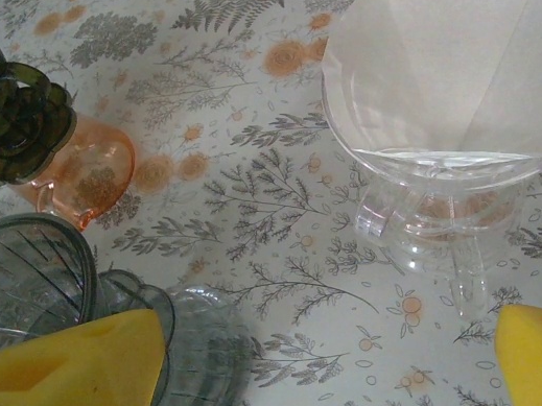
Aligning with the coffee filter located at [472, 47]. Lateral correction? Vertical correction in centimetres?
right by 6.7 and up by 4.5

I'd like the distance from the camera to the coffee filter located at [472, 47]. Report lengths in centimetres. Leave out the unit.
18.4

